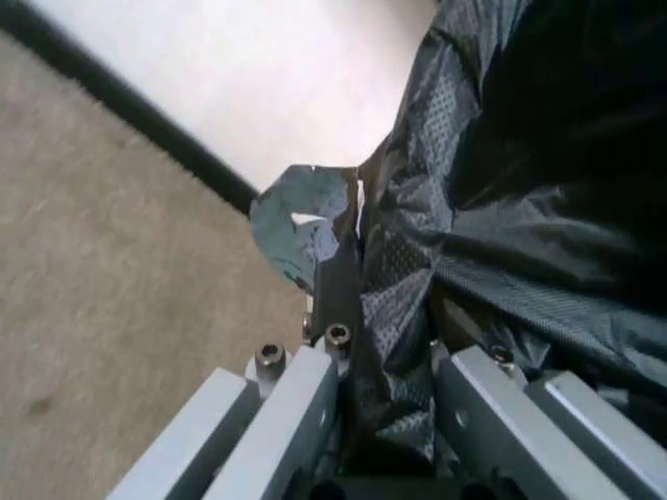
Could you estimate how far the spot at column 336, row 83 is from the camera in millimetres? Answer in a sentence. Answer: Along the camera's viewing axis, the spot at column 336, row 83 is 444 millimeters out.
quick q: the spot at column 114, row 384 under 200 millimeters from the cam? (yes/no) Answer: No
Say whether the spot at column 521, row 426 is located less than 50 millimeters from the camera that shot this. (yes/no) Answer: No
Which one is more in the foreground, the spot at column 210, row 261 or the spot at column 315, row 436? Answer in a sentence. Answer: Comparing the spot at column 210, row 261 and the spot at column 315, row 436, the smaller distance from the camera belongs to the spot at column 315, row 436.
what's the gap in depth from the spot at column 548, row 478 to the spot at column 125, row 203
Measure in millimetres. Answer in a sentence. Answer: The range offset of the spot at column 125, row 203 beyond the spot at column 548, row 478 is 401 millimeters.
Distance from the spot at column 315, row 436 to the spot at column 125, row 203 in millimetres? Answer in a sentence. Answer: Going straight from the spot at column 125, row 203 to the spot at column 315, row 436 covers 480 millimeters.
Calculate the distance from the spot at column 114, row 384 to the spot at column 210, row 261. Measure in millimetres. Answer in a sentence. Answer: The vector from the spot at column 114, row 384 to the spot at column 210, row 261 has a length of 185 millimeters.
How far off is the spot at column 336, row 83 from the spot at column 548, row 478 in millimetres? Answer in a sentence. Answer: A straight line from the spot at column 548, row 478 to the spot at column 336, row 83 would be 433 millimeters long.
